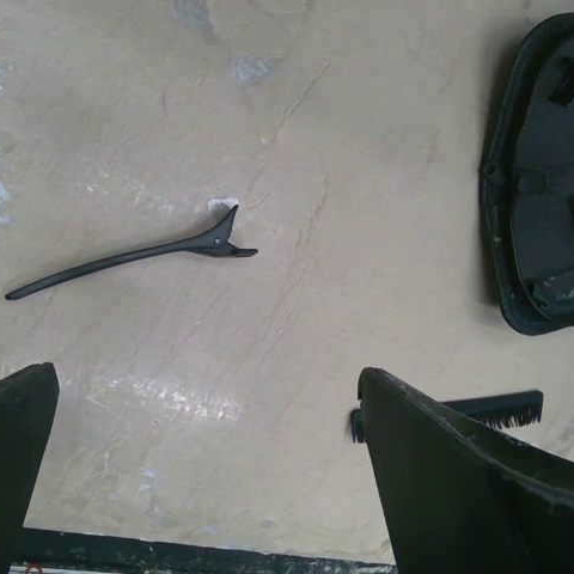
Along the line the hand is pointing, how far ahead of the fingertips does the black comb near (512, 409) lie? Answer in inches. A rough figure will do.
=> 4 inches
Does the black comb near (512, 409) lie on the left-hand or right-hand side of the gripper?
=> right
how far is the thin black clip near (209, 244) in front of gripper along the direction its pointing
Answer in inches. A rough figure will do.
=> 4 inches
